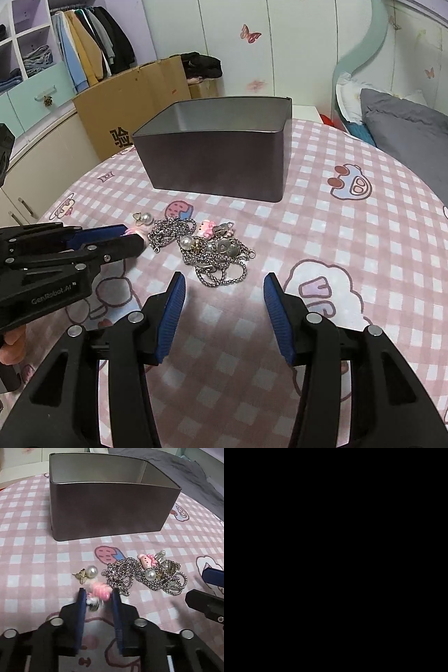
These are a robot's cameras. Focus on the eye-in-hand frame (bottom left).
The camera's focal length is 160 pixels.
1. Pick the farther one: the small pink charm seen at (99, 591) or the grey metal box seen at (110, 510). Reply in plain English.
The grey metal box, I'd say.
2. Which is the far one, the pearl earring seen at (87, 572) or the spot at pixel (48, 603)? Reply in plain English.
Looks like the pearl earring seen at (87, 572).
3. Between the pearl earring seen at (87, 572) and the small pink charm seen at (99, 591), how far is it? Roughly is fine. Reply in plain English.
Roughly 25 mm in a straight line.
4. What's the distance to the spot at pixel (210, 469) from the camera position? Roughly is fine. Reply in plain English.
Somewhere near 1206 mm.
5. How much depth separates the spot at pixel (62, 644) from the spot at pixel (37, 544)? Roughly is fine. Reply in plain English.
Estimated 81 mm.
